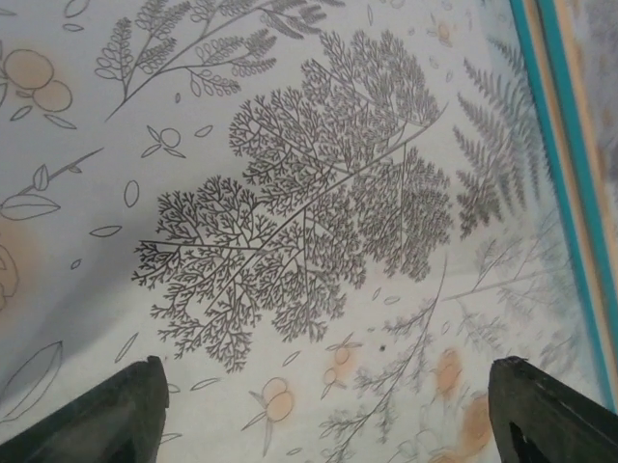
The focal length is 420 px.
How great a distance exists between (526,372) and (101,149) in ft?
0.37

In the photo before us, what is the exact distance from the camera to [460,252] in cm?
20.2

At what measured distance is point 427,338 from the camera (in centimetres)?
18.7

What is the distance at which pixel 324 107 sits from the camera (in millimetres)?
157

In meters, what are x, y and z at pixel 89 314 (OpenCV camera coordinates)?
(-0.057, 0.022, 0.110)

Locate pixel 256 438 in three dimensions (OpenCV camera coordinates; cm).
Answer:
(-1.7, 6.8, 13.7)

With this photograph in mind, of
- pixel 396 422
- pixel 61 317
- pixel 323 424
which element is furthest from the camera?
pixel 396 422

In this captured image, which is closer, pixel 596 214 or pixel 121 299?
pixel 121 299

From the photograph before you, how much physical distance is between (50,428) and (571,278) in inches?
11.77

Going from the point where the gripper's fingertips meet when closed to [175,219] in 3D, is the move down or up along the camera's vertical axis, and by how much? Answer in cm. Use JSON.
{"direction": "up", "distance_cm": 3.8}

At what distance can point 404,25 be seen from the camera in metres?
0.18

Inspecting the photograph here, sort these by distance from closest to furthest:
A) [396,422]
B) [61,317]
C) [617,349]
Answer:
[61,317], [396,422], [617,349]

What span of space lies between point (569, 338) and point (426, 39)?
0.21 metres

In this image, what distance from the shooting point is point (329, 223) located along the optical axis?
156 millimetres

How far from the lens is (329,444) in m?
0.15

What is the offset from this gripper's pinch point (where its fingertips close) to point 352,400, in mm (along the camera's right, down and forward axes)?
(13, 31, 65)

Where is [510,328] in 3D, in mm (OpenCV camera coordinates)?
(111, 53, 227)

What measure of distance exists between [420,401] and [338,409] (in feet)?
0.15

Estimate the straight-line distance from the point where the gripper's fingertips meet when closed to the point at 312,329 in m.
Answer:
0.06

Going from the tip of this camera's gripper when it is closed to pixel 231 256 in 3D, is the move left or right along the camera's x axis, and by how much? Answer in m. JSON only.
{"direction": "left", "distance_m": 0.028}

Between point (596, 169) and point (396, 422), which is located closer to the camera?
point (396, 422)

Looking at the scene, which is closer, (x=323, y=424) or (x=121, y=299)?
(x=121, y=299)

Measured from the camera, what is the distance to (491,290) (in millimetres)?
218

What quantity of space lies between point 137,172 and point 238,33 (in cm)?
5.7

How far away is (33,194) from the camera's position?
0.10m

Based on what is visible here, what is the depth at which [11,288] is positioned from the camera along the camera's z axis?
0.329 feet

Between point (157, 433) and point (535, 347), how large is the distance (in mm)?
227
